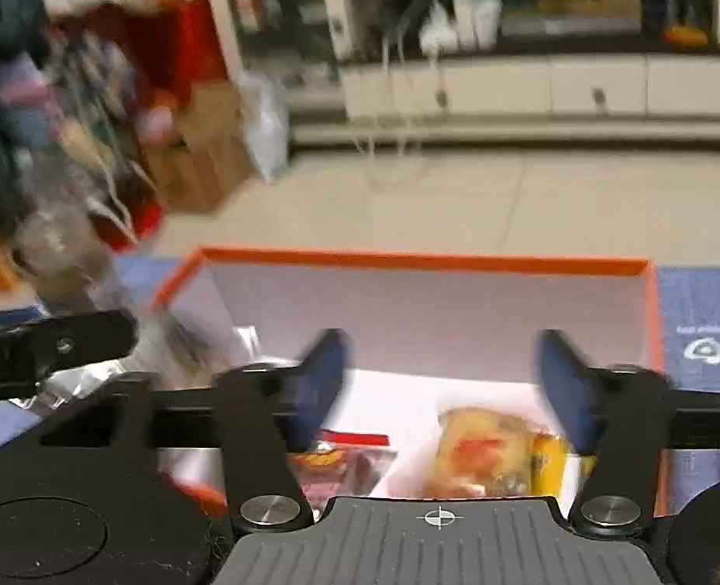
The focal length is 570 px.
The distance from the camera to the spot at <469, 5> is 1.33 m.
The scene depth at the spot at <102, 24> is 1.41 m.
Of the spot at <164, 417> and the spot at <466, 63>, the more remote from the camera is the spot at <466, 63>.
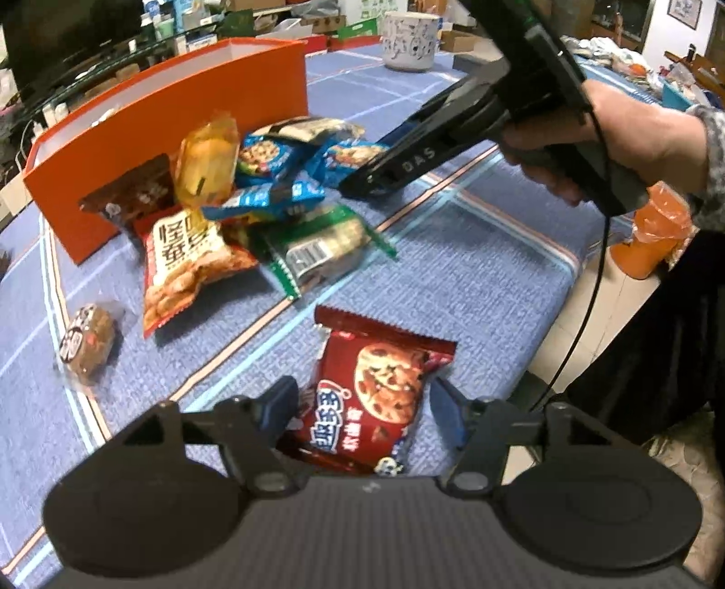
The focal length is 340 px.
The distance from the camera to the spot at <508, 99> is 0.15 m.
The scene depth at the spot at <547, 360> is 0.63 m.
Of the spot at <444, 354> and the spot at <192, 220>, the more remote from the camera is the spot at <192, 220>.
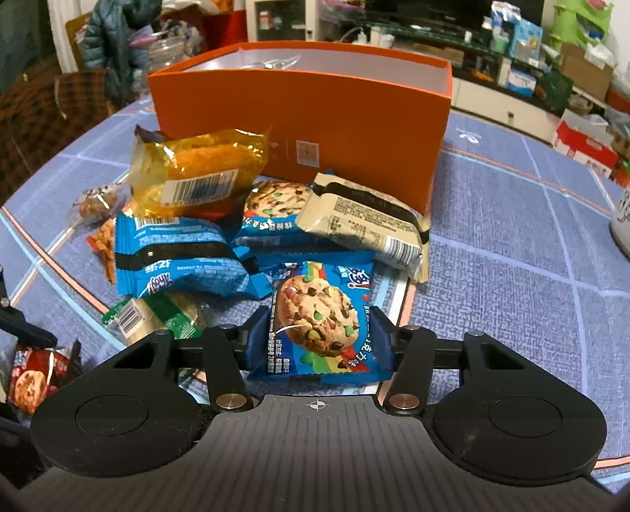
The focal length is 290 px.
The distance from the camera to the spot at <348, 365> is 0.12 m.
The scene depth at the spot at <469, 304> is 0.18 m.
Of the spot at <97, 184> and the spot at <262, 109>, the more remote from the camera is the spot at <97, 184>.
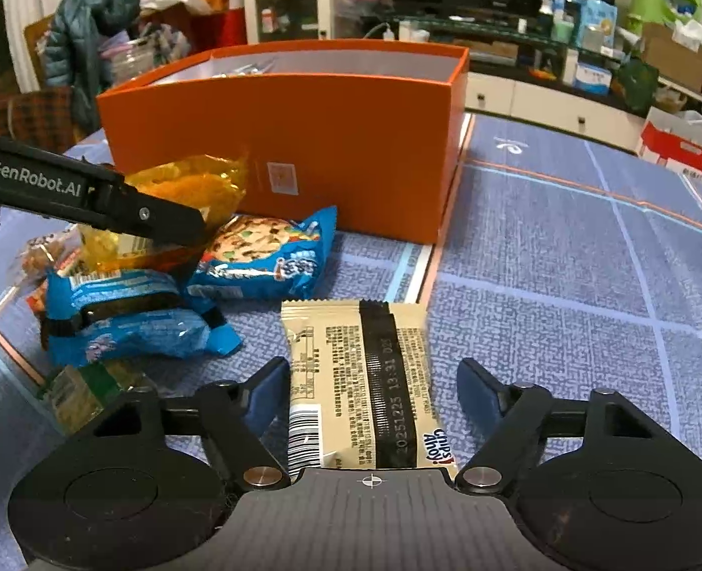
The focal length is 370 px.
The distance from the camera to the spot at <516, 213> is 0.26 m.
The scene depth at the spot at <317, 3> is 1.32 m.
Of the spot at <625, 509> and the spot at <691, 320>, the more remote from the camera is the spot at <691, 320>.
